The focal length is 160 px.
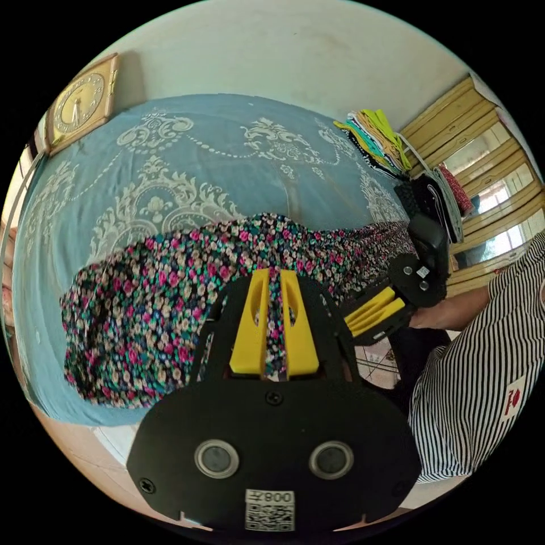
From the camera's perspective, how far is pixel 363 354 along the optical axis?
1164 millimetres

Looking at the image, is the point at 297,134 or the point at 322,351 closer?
the point at 322,351

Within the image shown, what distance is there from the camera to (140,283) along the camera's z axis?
0.723 feet

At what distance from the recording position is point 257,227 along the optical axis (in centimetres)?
30.4

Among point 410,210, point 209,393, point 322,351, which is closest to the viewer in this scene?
point 209,393

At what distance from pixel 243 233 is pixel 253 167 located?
248 millimetres

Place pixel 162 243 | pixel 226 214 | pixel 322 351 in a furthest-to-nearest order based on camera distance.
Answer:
1. pixel 226 214
2. pixel 162 243
3. pixel 322 351

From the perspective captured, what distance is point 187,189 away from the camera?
31.0 cm

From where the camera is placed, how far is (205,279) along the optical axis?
25.4cm

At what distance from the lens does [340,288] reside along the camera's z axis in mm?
367

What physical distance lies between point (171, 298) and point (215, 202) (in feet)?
0.753

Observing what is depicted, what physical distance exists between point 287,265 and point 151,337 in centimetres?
28.2

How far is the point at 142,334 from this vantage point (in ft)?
0.666

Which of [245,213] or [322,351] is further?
[245,213]

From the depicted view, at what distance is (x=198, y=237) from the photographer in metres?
0.263

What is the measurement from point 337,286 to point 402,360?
1.463 ft

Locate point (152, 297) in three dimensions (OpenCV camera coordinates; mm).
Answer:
(-207, 35, 224)

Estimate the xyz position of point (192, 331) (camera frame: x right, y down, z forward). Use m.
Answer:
(-0.132, 0.087, 0.229)

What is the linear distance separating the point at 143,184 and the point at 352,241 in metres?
0.569

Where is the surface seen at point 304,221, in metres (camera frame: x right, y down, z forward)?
(0.077, -0.149, 0.404)

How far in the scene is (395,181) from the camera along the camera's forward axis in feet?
2.787

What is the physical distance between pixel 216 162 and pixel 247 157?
96 mm

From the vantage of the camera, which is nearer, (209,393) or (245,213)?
(209,393)
